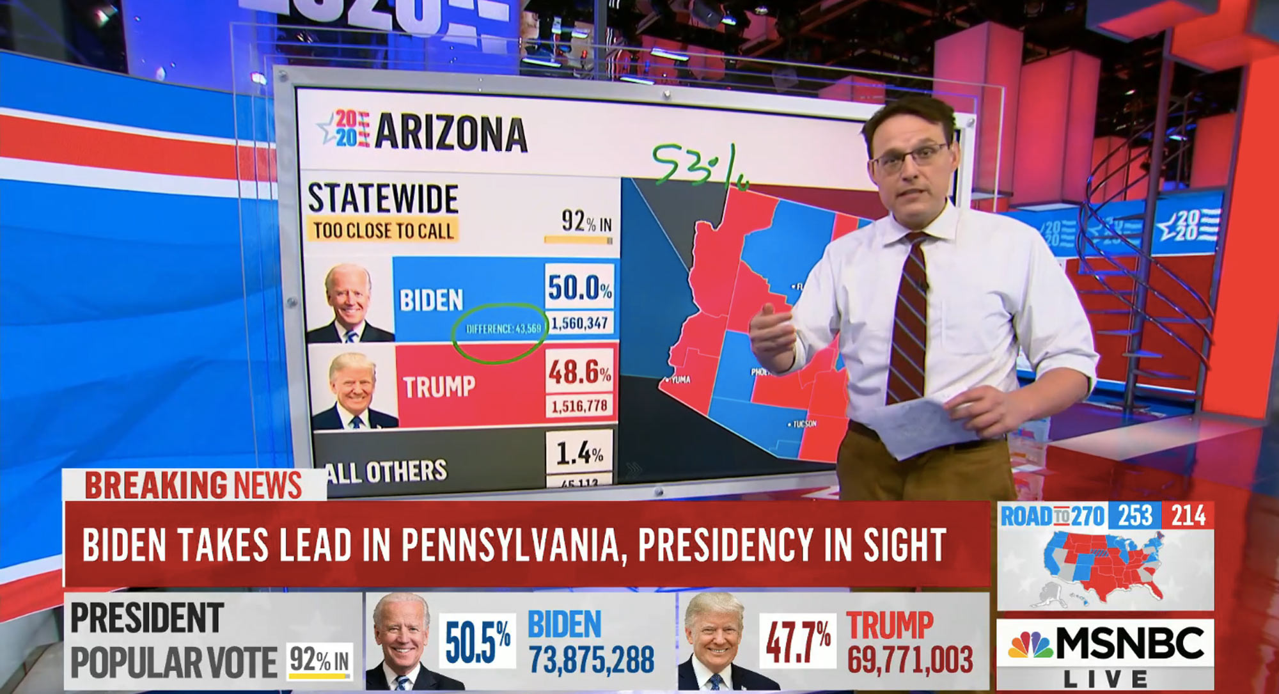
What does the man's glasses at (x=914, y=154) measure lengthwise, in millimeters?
140 millimeters
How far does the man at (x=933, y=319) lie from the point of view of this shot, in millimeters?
1328 millimeters
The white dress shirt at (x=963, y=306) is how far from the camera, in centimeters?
131.6 centimeters
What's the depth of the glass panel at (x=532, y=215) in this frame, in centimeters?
148.3 centimeters
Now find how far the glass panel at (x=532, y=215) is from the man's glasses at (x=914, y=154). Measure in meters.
0.751 meters
